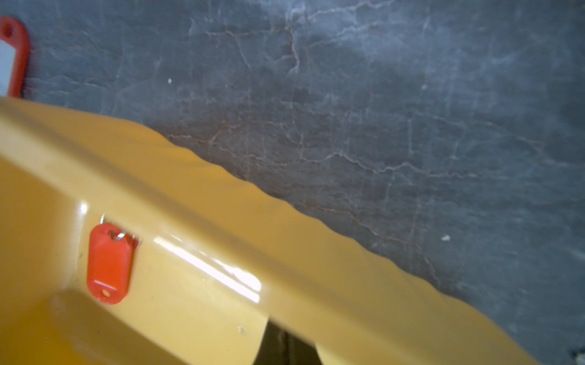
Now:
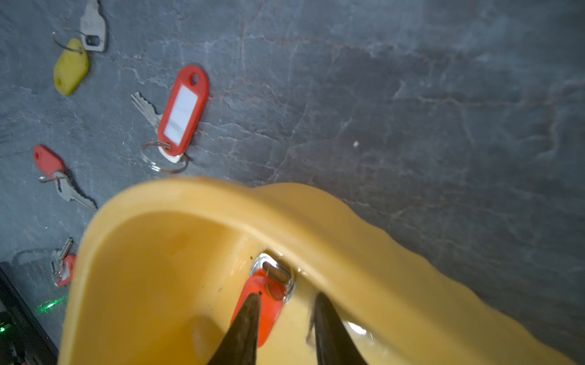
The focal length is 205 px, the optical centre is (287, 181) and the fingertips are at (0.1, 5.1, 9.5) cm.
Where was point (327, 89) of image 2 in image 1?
[136, 31]
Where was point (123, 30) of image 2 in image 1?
out of view
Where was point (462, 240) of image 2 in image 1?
[259, 152]
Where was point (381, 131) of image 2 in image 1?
[185, 66]
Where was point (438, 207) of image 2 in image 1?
[239, 127]
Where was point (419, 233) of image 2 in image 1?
[230, 153]
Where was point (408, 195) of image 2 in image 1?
[216, 121]
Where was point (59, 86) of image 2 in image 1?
out of view
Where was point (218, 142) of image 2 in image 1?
[50, 98]
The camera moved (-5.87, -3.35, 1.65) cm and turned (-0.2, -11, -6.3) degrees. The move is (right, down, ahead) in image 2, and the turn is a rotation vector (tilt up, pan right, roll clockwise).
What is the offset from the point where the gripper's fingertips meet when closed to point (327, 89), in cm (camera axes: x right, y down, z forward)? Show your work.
Same point in image 1: (136, 31)
Lens distortion: small
With the camera's turn undone = (136, 31) rotated by (0.2, 11, 6.3) degrees = (204, 33)
Parallax in x = 204 - 327 = -123 px
Pixels from centre = 204 - 287 = -83 px
Depth = (focal length * move right - pixels from centre * move ahead) / parallax = (205 * (-5.87) - (-83) * 1.65) / (-123) = (-1203.35 - (-136.95)) / (-123) = -1066.4 / (-123) = 8.7 cm
Right of the camera ≈ 1.7 cm
Down from the camera ≈ -3.6 cm
Offset = (right, down, depth) - fingertips = (1.7, -3.6, 8.7) - (0.1, 5.1, 9.5) = (1.6, -8.7, -0.8) cm
If I closed now, would that point be between the fingertips? no
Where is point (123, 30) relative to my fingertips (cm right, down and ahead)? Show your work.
Same point in image 1: out of view, so can't triangulate
Estimated depth ≈ 12.5 cm
Right of the camera ≈ -10.0 cm
Down from the camera ≈ -8.6 cm
Offset = (right, down, depth) - fingertips = (-10.0, -8.6, 12.5) - (0.1, 5.1, 9.5) = (-10.1, -13.7, 3.0) cm
If I closed now, would that point be between the fingertips? no
